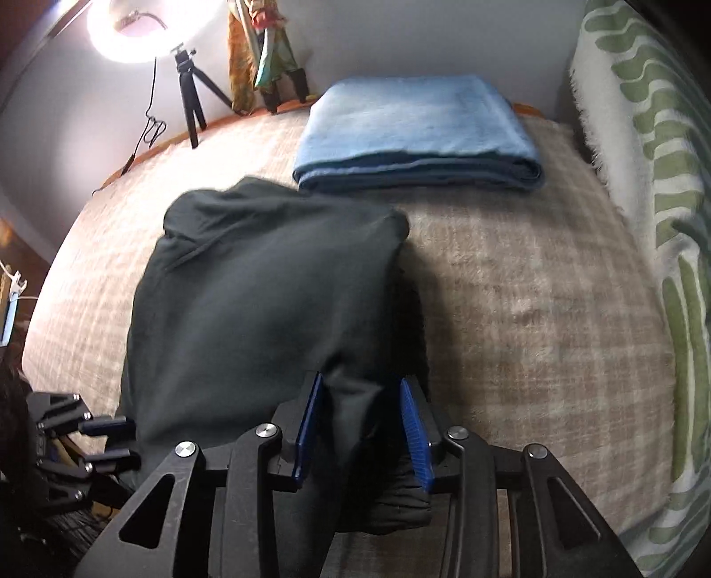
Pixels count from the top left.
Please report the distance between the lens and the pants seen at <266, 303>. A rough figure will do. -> 13 cm from the camera.
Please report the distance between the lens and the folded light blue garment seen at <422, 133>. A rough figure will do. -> 22 cm from the camera.
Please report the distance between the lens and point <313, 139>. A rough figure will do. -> 24 cm from the camera.
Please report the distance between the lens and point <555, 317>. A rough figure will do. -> 17 cm from the camera.
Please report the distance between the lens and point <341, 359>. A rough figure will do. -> 12 cm from the camera.
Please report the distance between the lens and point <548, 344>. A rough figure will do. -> 16 cm from the camera.
